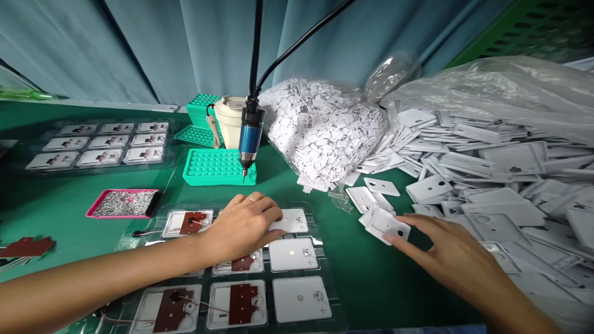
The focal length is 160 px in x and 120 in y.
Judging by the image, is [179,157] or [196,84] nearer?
[179,157]

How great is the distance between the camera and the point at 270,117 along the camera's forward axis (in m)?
0.377

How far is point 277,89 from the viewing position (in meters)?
0.384

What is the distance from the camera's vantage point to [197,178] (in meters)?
0.267

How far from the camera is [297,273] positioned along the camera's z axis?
0.226 m

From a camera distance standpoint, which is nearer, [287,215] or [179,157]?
[287,215]

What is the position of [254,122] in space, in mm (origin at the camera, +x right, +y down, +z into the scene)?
(-56, -79, 215)

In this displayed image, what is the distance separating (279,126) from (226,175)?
184mm

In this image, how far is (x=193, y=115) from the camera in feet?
1.301

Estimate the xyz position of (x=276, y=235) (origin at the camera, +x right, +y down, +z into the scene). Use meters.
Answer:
(-0.030, 0.134, 0.235)

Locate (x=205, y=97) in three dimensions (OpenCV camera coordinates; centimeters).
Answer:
(-24.3, -24.8, 40.8)

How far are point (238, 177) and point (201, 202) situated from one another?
0.096m

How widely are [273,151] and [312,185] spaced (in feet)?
0.507

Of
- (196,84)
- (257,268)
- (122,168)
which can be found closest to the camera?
(257,268)

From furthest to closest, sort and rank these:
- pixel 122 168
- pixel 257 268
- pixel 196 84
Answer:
pixel 196 84 → pixel 122 168 → pixel 257 268

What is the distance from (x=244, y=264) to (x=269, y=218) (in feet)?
0.327

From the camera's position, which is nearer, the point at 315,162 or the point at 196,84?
the point at 315,162

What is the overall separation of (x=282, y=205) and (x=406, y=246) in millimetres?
193

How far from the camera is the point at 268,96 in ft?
1.290

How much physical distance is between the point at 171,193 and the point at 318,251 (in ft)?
0.971

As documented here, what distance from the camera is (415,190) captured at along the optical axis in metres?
0.404

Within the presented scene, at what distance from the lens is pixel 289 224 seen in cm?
27.4

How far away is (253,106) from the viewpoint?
19.2cm
